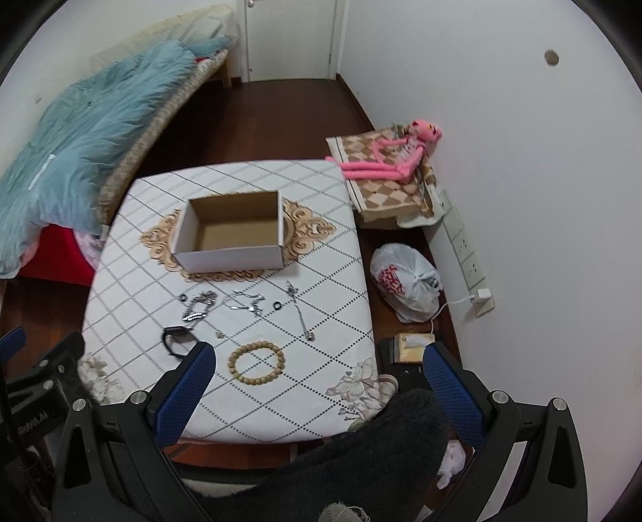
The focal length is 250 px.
Grasp planning: width of the tied plastic bag in m?
=> About 0.199 m
distance camera the pink plush toy
In m, please.
=> About 0.756 m
